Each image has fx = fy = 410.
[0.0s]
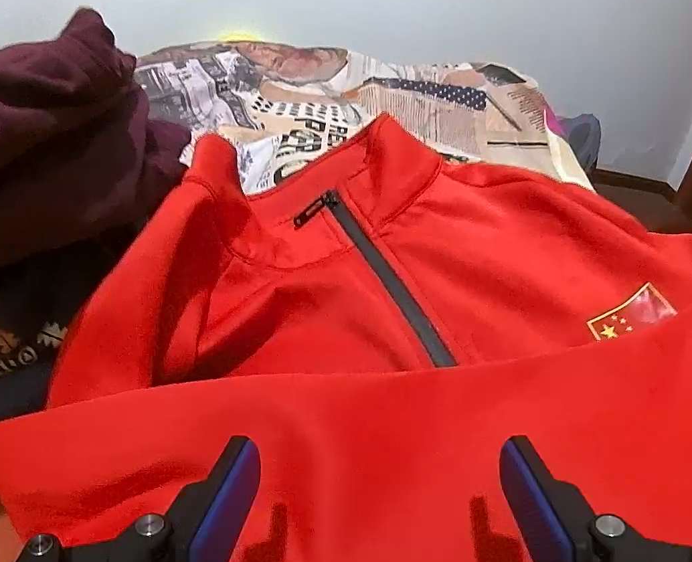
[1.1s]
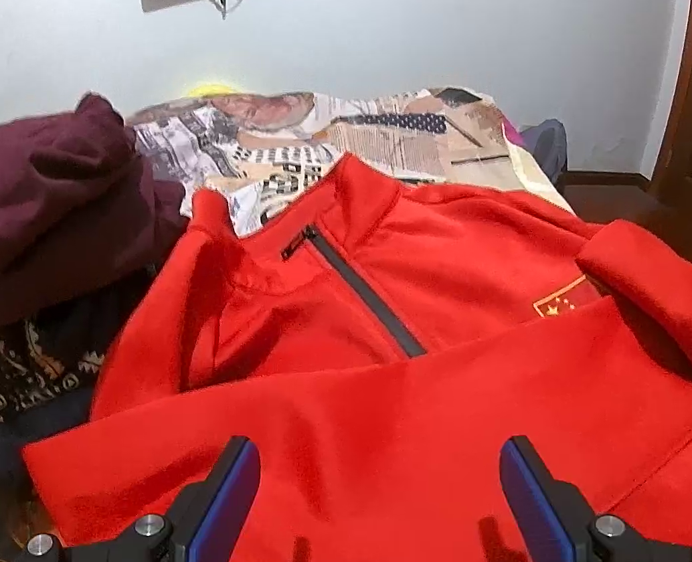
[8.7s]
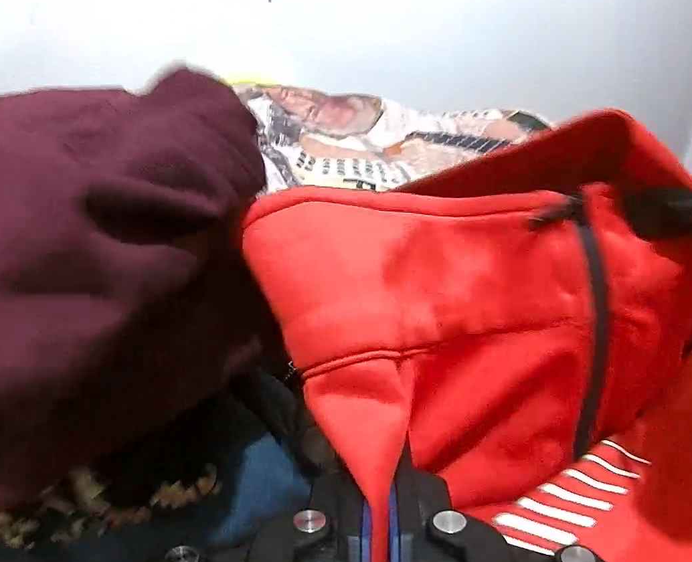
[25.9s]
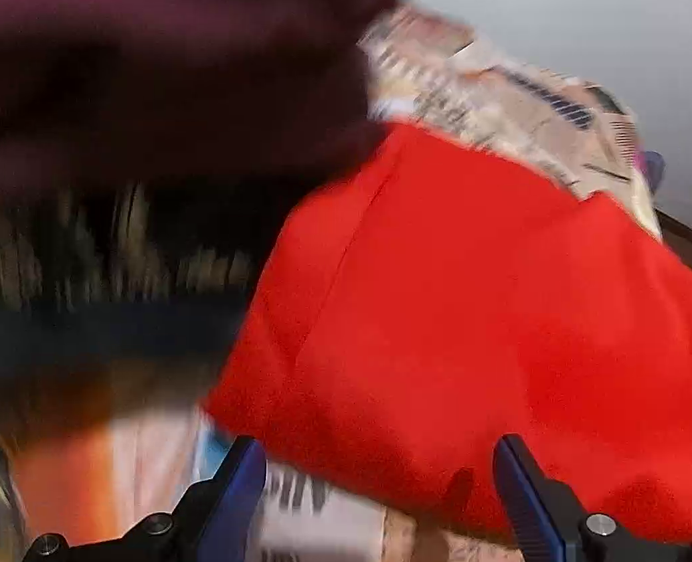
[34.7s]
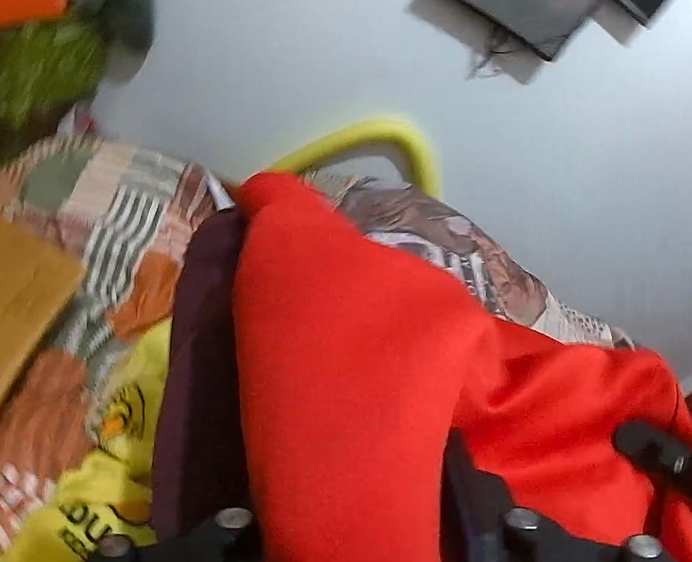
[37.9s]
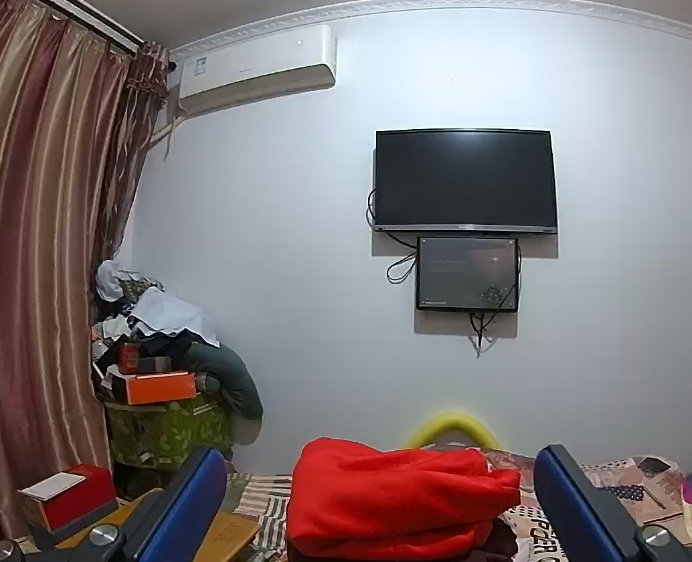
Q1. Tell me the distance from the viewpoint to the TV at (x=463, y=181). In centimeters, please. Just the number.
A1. 149.3

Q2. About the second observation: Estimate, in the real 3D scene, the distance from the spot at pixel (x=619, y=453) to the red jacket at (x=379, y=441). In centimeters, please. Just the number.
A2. 11.9

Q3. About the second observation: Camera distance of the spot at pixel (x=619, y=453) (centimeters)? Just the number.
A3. 14.3

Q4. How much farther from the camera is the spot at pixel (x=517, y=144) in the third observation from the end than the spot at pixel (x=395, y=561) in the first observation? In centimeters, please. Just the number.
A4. 37.9

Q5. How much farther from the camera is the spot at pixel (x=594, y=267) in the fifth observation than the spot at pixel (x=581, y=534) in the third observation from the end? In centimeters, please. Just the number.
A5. 124.4

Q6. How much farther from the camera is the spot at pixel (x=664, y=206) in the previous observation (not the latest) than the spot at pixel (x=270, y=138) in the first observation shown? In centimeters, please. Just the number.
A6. 71.4

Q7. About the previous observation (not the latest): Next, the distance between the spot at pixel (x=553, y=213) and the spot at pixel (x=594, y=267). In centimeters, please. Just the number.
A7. 30.2

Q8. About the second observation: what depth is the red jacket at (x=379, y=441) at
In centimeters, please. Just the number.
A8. 19.6

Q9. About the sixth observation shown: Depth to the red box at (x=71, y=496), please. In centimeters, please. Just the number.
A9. 69.4

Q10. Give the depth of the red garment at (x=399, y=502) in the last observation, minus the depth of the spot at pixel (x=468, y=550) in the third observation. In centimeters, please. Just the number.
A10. 26.4

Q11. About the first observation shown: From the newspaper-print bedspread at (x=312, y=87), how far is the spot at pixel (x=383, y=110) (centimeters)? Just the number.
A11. 11.6

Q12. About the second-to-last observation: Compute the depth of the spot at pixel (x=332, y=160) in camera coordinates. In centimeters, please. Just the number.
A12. 116.8

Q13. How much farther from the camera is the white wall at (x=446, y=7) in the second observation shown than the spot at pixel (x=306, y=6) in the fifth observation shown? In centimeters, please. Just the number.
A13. 24.8

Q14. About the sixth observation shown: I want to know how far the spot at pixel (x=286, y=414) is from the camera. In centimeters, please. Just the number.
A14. 164.1

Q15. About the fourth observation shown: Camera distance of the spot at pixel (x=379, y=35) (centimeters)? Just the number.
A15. 50.1

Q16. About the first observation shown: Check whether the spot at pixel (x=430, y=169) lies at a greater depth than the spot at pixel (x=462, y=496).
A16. yes

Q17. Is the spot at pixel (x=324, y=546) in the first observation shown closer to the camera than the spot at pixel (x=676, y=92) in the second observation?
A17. yes

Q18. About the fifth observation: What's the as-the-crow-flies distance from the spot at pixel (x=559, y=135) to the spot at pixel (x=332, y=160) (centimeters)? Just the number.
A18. 67.6

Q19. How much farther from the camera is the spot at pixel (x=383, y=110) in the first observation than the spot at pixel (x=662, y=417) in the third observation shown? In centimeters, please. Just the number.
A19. 34.3

